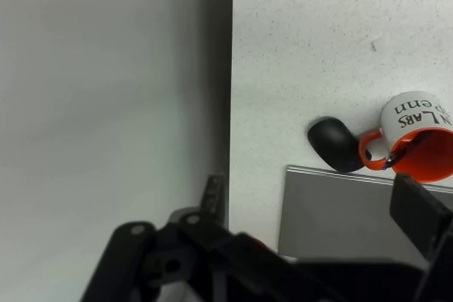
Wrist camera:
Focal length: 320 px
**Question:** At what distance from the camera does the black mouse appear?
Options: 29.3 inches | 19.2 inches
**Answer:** 19.2 inches

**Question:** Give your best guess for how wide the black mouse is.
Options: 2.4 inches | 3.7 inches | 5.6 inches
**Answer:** 2.4 inches

